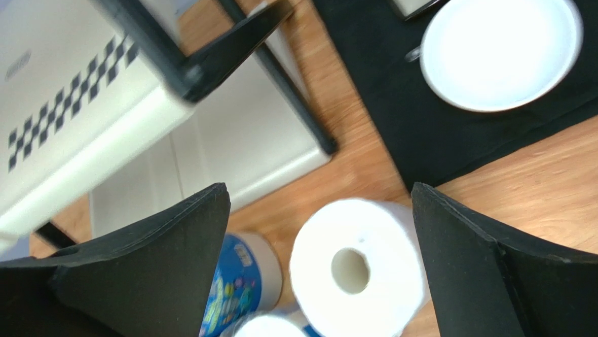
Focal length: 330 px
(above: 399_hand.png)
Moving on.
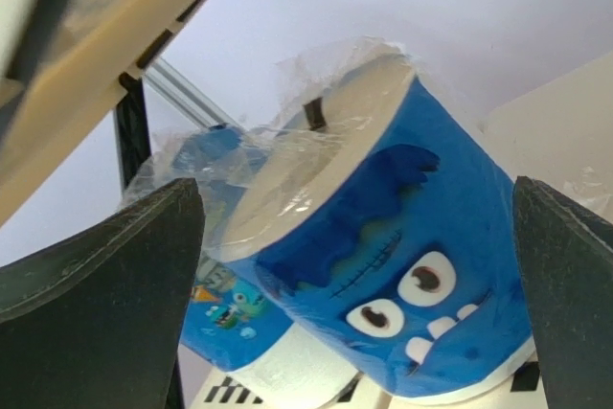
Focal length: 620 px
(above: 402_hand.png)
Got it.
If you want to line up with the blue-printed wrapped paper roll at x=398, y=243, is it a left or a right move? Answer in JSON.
{"answer": "right"}
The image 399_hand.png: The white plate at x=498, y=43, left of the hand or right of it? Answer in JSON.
{"answer": "right"}
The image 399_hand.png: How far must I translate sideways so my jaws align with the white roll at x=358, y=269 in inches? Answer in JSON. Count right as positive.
{"right_in": 1.3}
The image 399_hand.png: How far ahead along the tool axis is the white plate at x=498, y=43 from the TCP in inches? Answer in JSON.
{"answer_in": 7.5}
